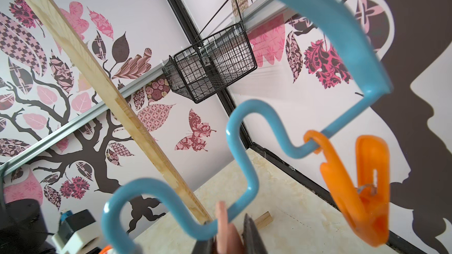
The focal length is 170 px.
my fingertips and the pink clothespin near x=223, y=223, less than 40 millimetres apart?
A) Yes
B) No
A) Yes
